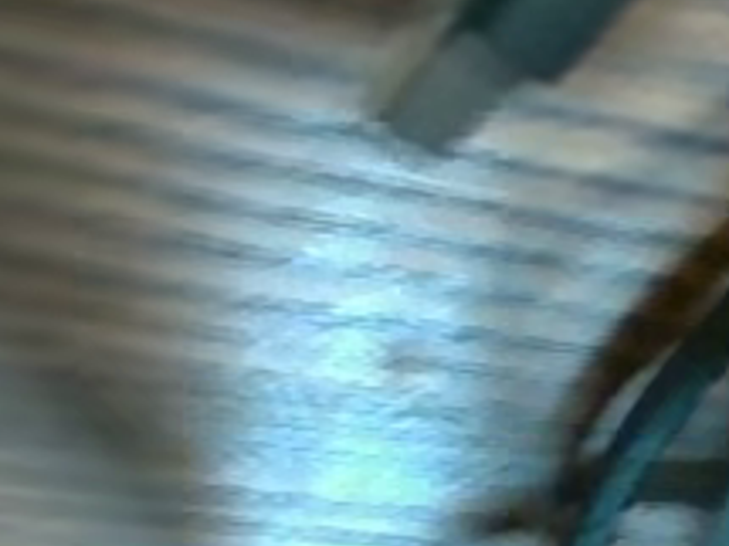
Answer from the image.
Q1. i need the depth for the point at (208,93)
(in mm)
A1. 76 mm.

Q2. What depth would a depth sensor at the camera report for the point at (584,503)? (in mm)
A2. 94 mm.

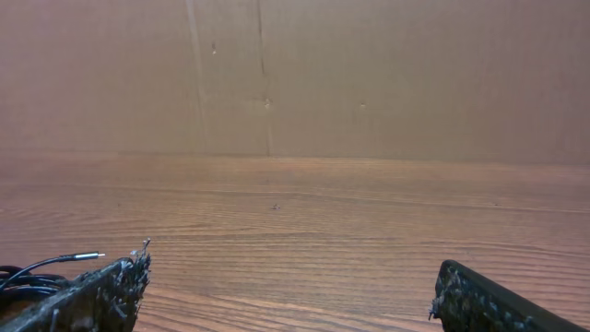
Q3. i need the depth for the point at (557,177)
(in mm)
A3. 500 mm.

Q4. What depth would a depth sensor at the camera report for the point at (170,255)? (in mm)
A4. 381 mm.

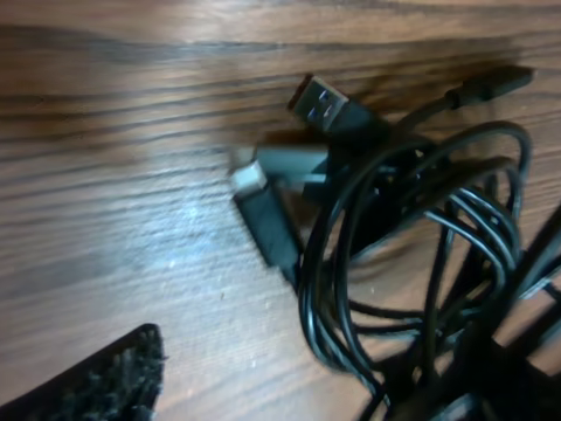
Q5. i need the depth for the point at (249,142)
(in mm)
A5. 120 mm.

Q6. What depth would a depth sensor at the camera report for the point at (2,298)? (in mm)
A6. 127 mm.

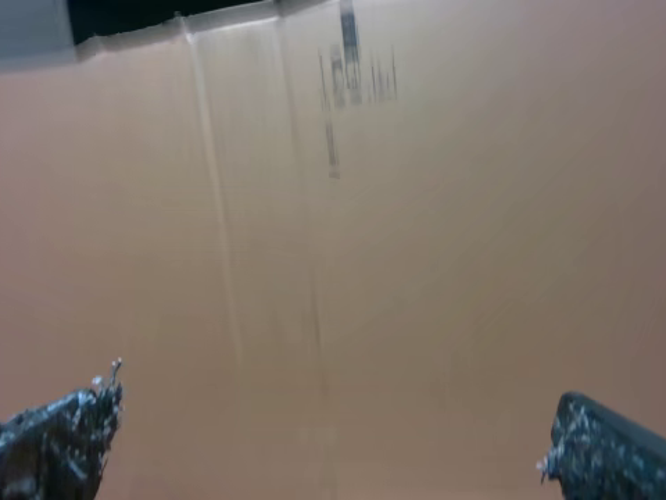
Q7. i need the depth for the point at (425,142)
(in mm)
A7. 622 mm.

Q8. What depth would a depth sensor at the camera report for the point at (548,395)? (in mm)
A8. 634 mm.

